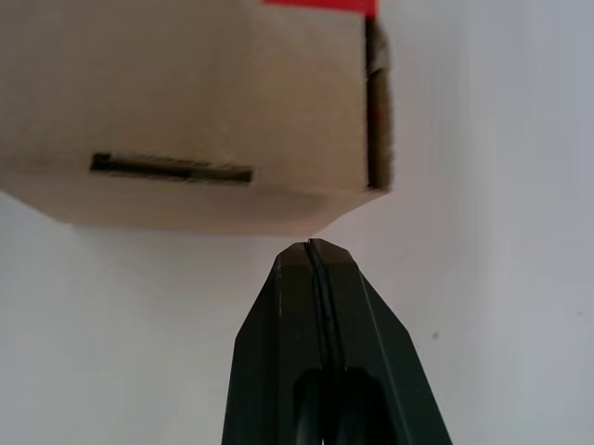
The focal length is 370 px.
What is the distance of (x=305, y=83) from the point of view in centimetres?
9.0

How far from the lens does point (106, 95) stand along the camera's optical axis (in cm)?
8.3

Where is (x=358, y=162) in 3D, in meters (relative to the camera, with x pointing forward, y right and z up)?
(0.087, 0.016, 0.014)

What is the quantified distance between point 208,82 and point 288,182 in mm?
31

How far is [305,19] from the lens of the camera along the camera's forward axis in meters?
0.09

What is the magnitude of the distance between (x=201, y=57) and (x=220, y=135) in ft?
0.07

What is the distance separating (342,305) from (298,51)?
0.210 feet

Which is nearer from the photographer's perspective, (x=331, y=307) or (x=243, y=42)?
(x=331, y=307)

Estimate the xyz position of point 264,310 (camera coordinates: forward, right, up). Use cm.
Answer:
(6.7, -0.5, -1.6)

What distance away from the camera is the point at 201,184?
84mm

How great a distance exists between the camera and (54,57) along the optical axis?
0.08 m

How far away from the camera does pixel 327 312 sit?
0.210 ft

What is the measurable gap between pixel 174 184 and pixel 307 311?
44 millimetres

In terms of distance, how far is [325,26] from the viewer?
0.310ft

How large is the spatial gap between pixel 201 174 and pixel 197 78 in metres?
0.02

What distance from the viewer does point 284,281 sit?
0.07m

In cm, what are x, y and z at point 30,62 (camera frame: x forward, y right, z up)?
(8.2, -5.9, 3.6)

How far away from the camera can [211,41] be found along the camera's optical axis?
0.09m

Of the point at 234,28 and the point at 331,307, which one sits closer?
the point at 331,307

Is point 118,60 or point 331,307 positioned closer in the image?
point 331,307
